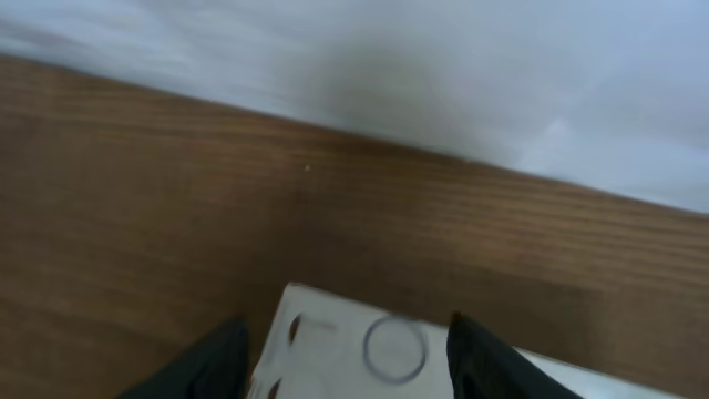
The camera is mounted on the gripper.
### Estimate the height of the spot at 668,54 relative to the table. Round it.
11 centimeters

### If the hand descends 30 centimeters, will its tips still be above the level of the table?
no

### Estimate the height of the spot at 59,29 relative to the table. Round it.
4 centimeters

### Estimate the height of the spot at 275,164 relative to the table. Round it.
0 centimeters

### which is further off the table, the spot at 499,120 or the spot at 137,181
the spot at 499,120

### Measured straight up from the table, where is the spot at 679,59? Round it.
11 centimeters

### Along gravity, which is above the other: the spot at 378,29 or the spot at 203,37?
the spot at 378,29

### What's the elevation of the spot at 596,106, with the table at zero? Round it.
7 centimeters

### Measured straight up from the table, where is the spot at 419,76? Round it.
7 centimeters

